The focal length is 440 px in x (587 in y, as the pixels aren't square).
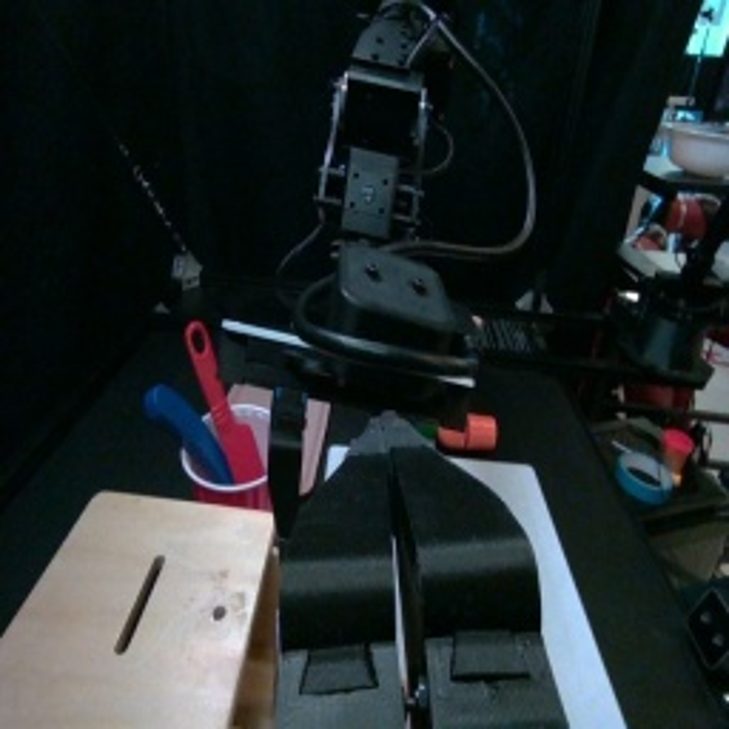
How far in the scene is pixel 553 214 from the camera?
2.683ft
